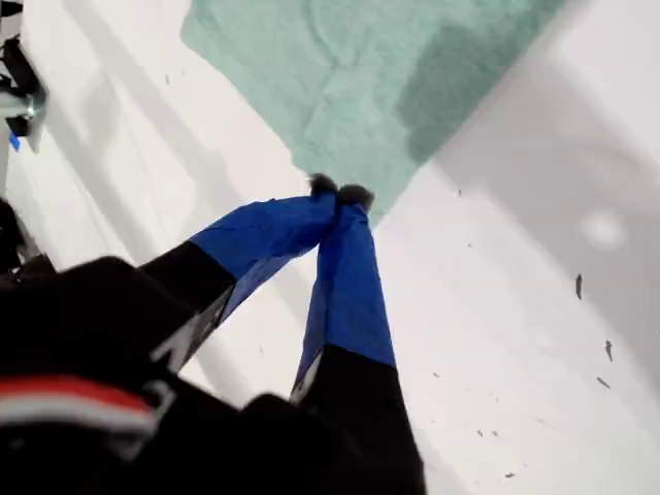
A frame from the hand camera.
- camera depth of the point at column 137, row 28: 0.465m
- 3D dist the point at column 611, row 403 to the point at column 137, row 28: 0.472m
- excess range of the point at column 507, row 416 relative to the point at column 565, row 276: 0.049m
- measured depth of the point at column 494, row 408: 0.329m
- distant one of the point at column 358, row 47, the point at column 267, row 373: The point at column 267, row 373
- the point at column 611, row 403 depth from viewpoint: 0.280m
